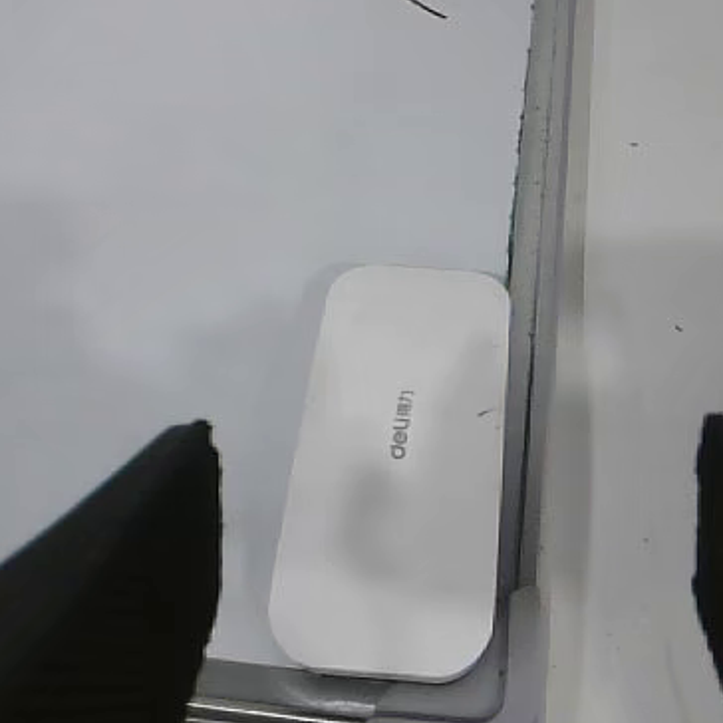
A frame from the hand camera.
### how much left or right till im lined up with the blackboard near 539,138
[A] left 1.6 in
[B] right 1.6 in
[B]

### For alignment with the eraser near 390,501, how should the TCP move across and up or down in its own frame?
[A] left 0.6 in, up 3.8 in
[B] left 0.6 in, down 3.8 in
[B]

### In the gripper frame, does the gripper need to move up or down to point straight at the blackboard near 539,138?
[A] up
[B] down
[B]

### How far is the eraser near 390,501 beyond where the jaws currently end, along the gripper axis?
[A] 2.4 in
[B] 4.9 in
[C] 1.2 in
[B]

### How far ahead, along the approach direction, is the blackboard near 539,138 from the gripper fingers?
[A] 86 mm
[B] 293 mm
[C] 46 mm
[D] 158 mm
[B]

